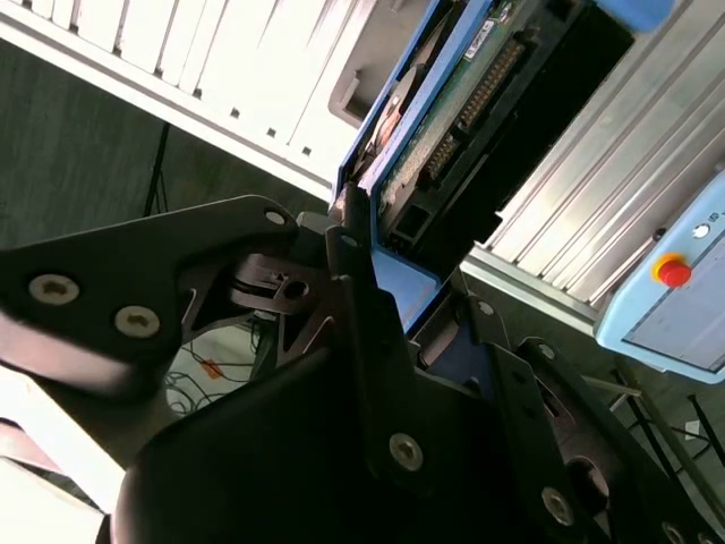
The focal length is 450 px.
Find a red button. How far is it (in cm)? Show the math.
Pixel: (674, 272)
Edge pixels: (659, 258), (684, 284)
Span in the image = sqrt((684 - 659)**2 + (284 - 258)**2) = 36 px
Real span ~ 3.7 cm
Depth = focal length * real span / span in the image = 450 * 3.7 / 36 = 46.2 cm
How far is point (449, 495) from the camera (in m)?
0.069
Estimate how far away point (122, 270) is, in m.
0.076
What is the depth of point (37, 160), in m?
1.329
